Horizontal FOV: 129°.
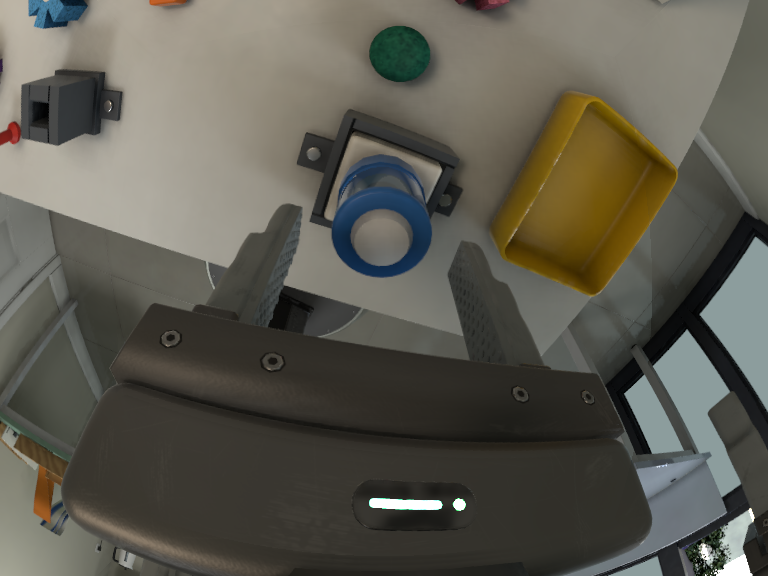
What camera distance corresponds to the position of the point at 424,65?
0.165 metres

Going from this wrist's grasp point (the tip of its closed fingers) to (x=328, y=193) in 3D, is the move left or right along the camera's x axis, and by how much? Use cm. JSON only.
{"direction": "left", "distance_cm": 3.2}

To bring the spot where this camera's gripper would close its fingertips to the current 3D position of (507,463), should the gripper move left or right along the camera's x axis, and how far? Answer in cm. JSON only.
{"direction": "right", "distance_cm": 2.4}

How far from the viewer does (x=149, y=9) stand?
0.458 feet

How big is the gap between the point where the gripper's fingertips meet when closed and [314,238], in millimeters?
119

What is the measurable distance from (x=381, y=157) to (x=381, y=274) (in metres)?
0.065

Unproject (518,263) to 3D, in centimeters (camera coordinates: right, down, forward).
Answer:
(9.6, -1.7, 23.0)

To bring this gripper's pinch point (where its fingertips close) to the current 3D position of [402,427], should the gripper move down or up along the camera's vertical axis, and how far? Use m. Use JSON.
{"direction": "down", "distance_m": 0.044}

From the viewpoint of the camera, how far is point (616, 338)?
56.79 inches

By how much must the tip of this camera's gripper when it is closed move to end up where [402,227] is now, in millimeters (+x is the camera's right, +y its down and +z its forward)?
(10, -5, -8)

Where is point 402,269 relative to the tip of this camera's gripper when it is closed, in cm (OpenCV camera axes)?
(1.1, 1.2, 1.1)

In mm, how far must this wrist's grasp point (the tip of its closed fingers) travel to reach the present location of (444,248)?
124

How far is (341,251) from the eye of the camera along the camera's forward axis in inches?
6.14

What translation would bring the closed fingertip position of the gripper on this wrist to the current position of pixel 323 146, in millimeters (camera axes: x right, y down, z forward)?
(-38, -73, 60)

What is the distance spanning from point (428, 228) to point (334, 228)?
1.64 inches

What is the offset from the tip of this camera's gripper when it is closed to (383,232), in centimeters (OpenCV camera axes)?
(0.2, -0.2, -0.9)

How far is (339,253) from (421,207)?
0.142 ft

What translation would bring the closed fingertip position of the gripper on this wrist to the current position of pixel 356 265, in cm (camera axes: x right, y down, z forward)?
(-1.1, 1.0, 0.9)

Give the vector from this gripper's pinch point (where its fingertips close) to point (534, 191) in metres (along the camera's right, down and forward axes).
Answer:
(0.098, -0.041, 0.047)

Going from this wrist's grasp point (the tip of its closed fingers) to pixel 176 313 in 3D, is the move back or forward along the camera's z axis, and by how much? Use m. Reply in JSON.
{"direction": "back", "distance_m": 0.091}
